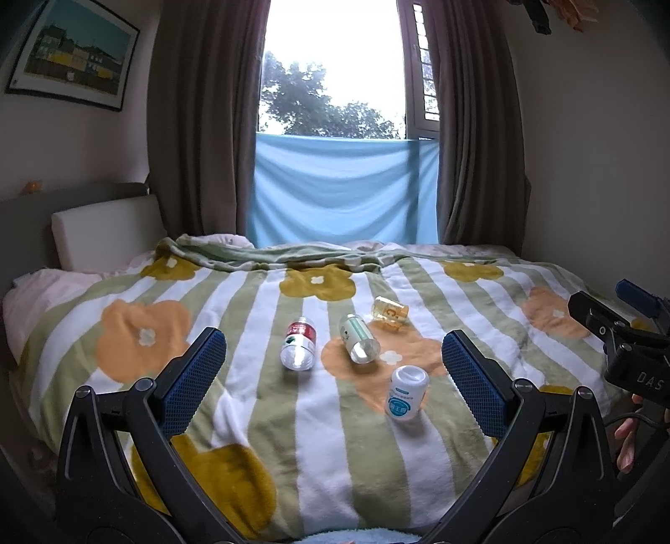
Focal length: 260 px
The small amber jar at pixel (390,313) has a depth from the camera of 60.0cm.
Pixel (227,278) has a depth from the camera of 78.3cm.
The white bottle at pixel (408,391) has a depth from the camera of 31.9cm.
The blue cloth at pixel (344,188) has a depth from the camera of 133.1cm.
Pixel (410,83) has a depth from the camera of 117.8cm.
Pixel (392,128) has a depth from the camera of 128.2cm.
